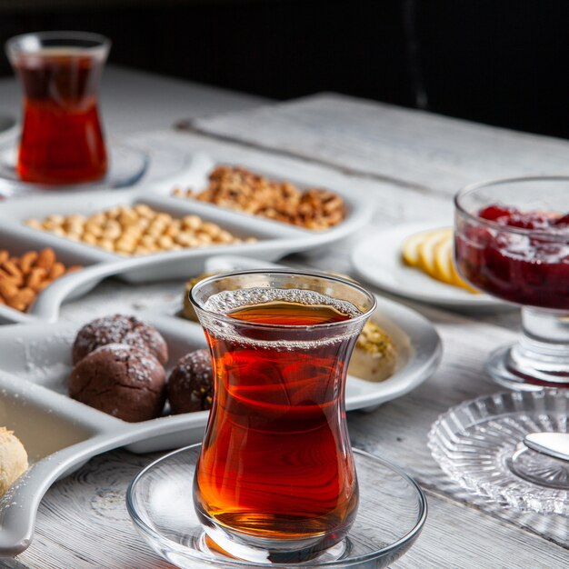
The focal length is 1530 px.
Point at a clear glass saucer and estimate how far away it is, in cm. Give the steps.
Pixel: (503, 449)
Edge pixels: (437, 420), (568, 476)
Size in pixels = sqrt((568 - 437)**2 + (476 - 420)**2) = 142 px
True size ~ 5.2 cm
Distance = focal length * true size / size in pixels = 1530 * 5.2 / 142 = 56.0 cm
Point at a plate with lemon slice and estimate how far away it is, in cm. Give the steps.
Pixel: (419, 265)
Edge pixels: (361, 242), (514, 305)
Size in pixels = sqrt((514 - 361)**2 + (305 - 242)**2) = 165 px
True size ~ 7.9 cm
Distance = focal length * true size / size in pixels = 1530 * 7.9 / 165 = 73.3 cm
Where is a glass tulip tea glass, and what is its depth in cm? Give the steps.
Pixel: (277, 413)
Edge pixels: (274, 560), (283, 271)
Size in pixels = sqrt((283 - 274)**2 + (560 - 271)**2) = 289 px
True size ~ 9.0 cm
Distance = focal length * true size / size in pixels = 1530 * 9.0 / 289 = 47.6 cm
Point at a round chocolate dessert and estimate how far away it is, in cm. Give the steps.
Pixel: (120, 383)
Edge pixels: (71, 372), (164, 393)
Size in pixels = sqrt((164 - 71)**2 + (393 - 372)**2) = 95 px
True size ~ 3.5 cm
Distance = focal length * true size / size in pixels = 1530 * 3.5 / 95 = 56.4 cm
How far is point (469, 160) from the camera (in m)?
0.946
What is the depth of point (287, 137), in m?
1.001
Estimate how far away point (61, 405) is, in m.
0.555
